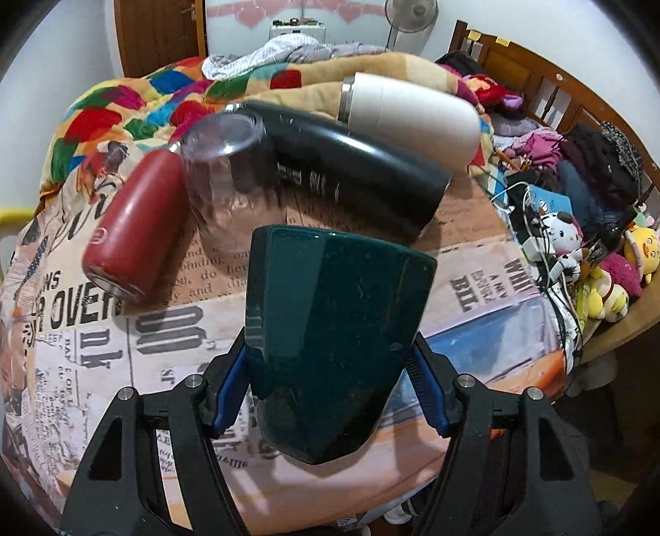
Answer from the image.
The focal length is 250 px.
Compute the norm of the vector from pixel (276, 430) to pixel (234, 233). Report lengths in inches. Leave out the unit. 4.9
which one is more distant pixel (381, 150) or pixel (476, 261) pixel (476, 261)
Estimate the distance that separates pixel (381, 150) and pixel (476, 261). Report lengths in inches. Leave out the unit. 4.8
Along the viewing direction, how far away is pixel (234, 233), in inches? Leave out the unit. 6.4
